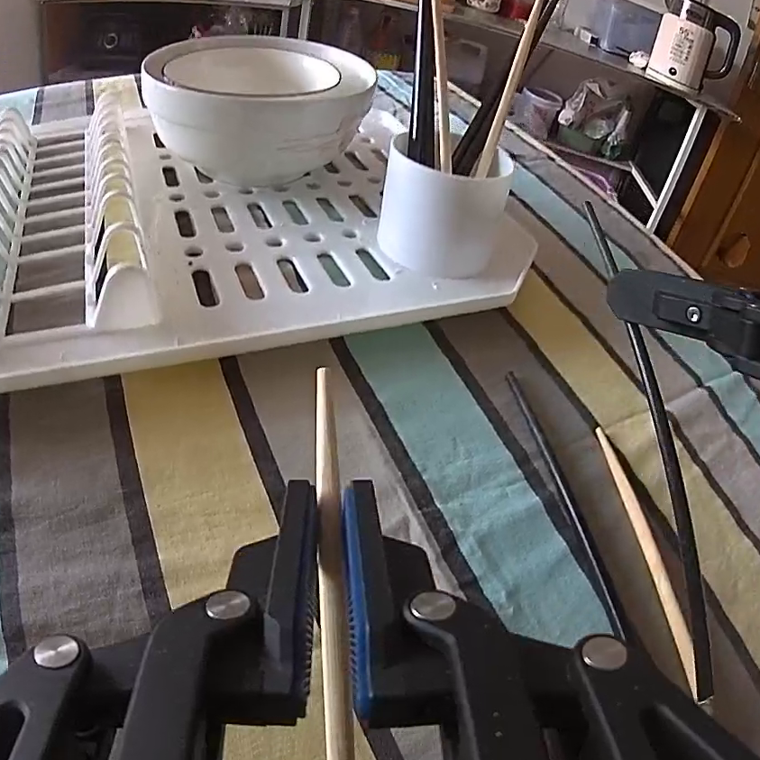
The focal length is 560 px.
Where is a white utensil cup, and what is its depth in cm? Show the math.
Position in the image: (437, 221)
Endpoints: (382, 199), (502, 219)
Apparent size = sqrt((502 - 382)^2 + (219 - 199)^2) = 122 px
Actual size: about 6.5 cm
Distance from the camera = focal length * actual size / apparent size = 560 * 6.5 / 122 = 29.8 cm
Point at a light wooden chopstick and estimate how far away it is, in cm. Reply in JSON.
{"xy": [612, 462], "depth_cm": 23.1}
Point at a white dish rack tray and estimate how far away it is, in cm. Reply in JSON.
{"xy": [61, 250], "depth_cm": 27.4}
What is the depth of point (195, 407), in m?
0.22
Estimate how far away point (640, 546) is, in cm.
20.0
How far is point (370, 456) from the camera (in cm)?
21.8
